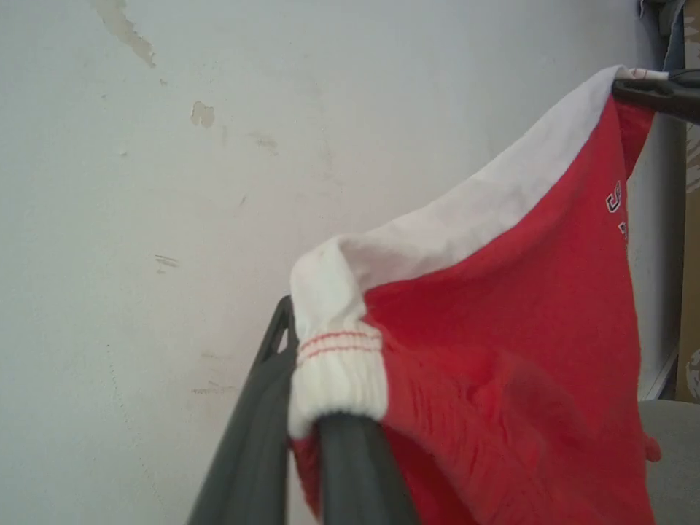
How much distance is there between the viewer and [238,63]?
27.6cm

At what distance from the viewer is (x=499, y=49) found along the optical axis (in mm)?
458

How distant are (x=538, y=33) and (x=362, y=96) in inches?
13.13

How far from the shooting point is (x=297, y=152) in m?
0.313

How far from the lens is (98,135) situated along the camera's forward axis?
22.4 cm

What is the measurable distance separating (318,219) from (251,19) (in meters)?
0.177

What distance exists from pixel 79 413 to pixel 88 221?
135 mm

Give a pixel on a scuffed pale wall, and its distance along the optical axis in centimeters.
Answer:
(69, 219), 21.8 centimeters

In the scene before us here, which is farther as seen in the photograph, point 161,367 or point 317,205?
point 317,205

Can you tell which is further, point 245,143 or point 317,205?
point 317,205

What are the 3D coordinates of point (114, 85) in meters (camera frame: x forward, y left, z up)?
(0.227, 0.162, 0.122)

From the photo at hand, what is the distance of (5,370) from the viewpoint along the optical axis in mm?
205

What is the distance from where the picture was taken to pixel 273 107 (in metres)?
0.297

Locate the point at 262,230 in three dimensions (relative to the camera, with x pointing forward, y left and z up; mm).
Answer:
(300, 75, 27)

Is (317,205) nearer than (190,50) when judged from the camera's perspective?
No

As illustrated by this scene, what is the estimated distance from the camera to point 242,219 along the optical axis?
0.290 m

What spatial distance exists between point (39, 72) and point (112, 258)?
0.127 metres

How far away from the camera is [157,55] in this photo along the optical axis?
9.52 inches
